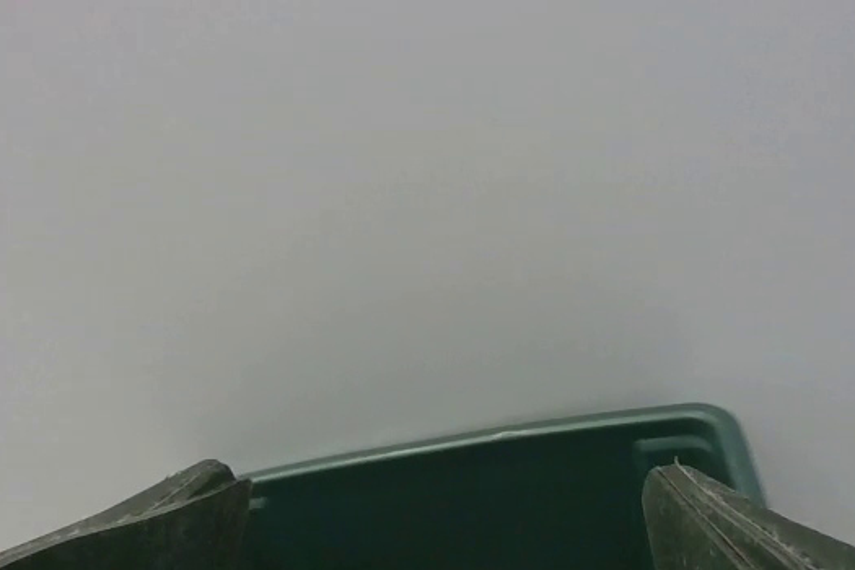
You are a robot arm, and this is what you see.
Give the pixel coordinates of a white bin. Not in view
